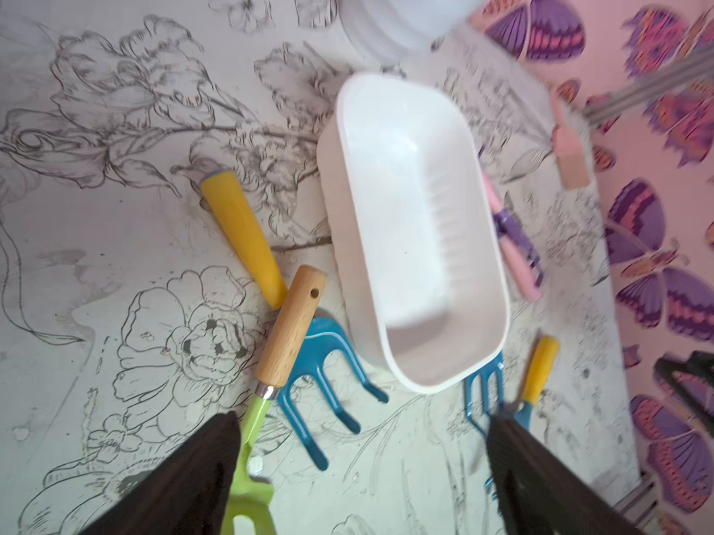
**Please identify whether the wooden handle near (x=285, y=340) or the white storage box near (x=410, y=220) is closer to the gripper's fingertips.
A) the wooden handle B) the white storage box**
A)

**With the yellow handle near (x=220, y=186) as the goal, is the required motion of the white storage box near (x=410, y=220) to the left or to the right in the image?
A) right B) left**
B)

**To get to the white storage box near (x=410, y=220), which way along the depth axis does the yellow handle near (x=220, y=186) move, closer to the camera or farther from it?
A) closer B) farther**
B)

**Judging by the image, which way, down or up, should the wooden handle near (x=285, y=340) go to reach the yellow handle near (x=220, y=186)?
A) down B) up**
B)

